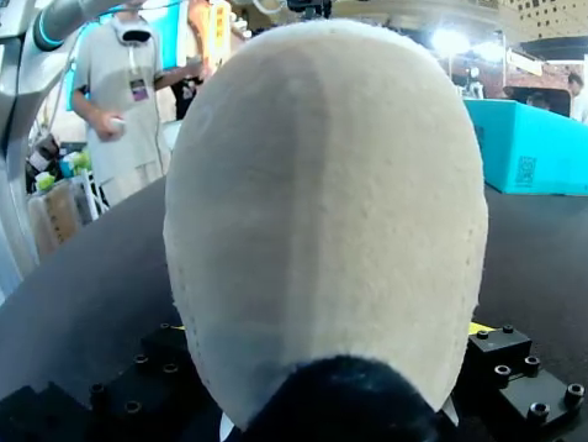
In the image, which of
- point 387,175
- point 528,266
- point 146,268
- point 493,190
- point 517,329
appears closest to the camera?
point 387,175

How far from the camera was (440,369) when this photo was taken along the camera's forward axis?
46 millimetres

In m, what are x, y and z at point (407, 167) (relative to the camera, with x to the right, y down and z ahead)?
(0.019, -0.009, 0.041)

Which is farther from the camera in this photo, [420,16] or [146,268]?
[420,16]

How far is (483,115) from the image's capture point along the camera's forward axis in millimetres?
318

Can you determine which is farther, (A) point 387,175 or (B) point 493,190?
(B) point 493,190

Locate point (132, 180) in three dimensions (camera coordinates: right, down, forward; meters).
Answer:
(-0.665, -0.158, 0.902)

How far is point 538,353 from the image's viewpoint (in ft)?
0.255

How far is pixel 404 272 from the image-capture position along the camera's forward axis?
4.2 cm

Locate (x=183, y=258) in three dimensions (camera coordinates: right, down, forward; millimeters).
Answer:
(-24, 8, 52)

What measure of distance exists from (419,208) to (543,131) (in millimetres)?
410

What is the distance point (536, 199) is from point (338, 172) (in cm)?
41.6

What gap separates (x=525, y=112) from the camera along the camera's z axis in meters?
0.229

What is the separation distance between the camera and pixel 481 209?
4.5 cm

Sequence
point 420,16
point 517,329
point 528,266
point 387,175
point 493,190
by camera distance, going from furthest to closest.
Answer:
point 420,16, point 493,190, point 528,266, point 517,329, point 387,175

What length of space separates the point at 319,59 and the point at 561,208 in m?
0.422

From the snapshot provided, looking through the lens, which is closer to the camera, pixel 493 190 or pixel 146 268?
pixel 146 268

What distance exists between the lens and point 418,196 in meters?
0.042

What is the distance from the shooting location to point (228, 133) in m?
0.046

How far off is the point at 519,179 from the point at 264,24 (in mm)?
6351

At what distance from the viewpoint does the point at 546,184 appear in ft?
0.872

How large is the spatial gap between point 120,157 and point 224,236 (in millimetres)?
1052

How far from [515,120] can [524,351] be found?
0.350m
